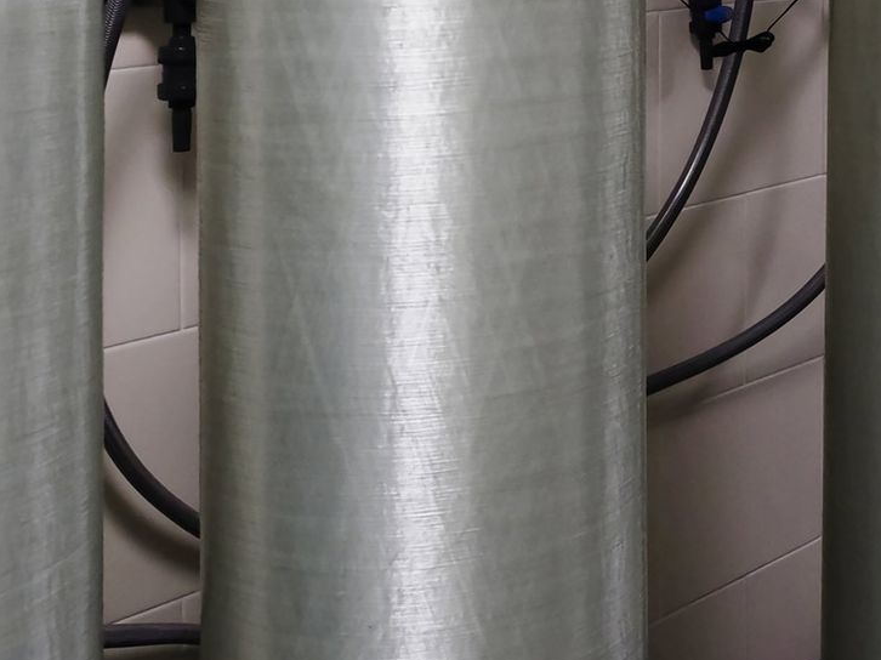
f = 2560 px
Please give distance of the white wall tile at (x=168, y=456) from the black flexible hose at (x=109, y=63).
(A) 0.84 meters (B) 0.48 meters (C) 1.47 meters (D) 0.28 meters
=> (B) 0.48 meters
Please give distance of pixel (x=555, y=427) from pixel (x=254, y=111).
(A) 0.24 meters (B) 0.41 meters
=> (B) 0.41 meters
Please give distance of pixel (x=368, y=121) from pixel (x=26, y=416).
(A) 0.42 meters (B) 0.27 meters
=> (A) 0.42 meters
